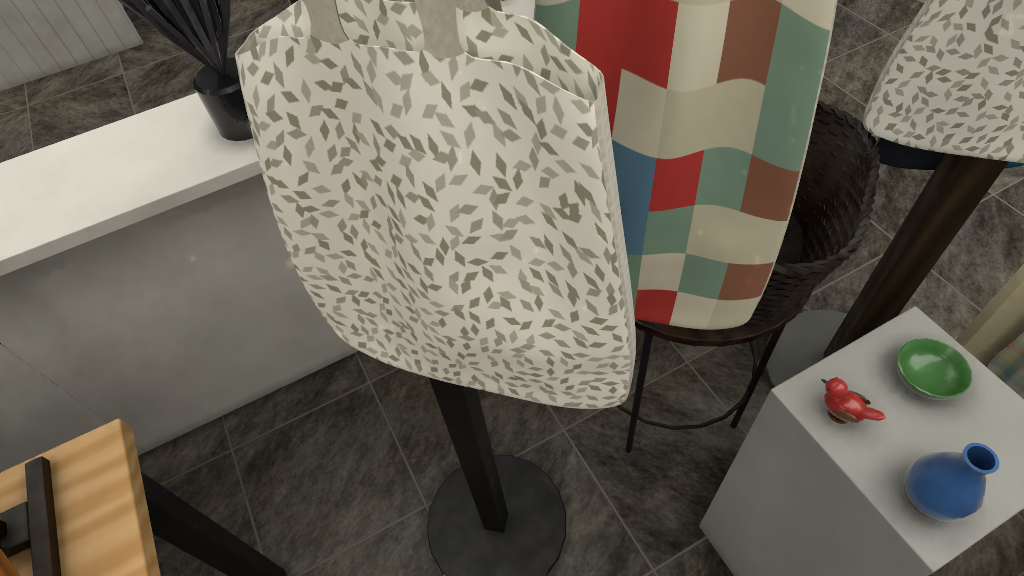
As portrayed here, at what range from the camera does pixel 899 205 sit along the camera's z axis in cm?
208.9

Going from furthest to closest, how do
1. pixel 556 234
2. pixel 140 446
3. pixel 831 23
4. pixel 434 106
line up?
pixel 140 446
pixel 831 23
pixel 556 234
pixel 434 106

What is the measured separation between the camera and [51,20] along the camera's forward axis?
2.749 meters

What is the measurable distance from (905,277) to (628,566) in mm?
881

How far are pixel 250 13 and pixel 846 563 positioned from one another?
320.4 cm

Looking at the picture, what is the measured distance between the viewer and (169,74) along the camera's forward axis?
282.4cm

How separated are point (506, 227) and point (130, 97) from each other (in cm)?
288.5

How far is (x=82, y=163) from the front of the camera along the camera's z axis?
3.653 ft

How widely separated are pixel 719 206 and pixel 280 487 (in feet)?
4.651

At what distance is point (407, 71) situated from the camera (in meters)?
0.375

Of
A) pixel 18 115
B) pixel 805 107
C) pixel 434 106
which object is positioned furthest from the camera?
pixel 18 115

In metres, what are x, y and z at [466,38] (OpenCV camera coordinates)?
(-0.028, -0.154, 0.402)

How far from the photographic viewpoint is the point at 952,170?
3.774ft

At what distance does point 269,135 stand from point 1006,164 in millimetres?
1205

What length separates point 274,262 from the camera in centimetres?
151.9

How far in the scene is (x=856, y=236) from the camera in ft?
3.182

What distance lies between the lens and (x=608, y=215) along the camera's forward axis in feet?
1.400

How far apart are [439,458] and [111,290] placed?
2.795 ft

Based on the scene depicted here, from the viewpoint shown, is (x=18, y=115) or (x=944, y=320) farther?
(x=18, y=115)

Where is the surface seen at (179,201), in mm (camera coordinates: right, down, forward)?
(-545, -142, 1068)

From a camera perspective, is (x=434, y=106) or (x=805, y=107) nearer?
(x=434, y=106)

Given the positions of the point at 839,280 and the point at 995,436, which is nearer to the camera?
the point at 995,436

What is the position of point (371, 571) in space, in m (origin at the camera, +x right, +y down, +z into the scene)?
(-0.333, 0.672, 1.546)
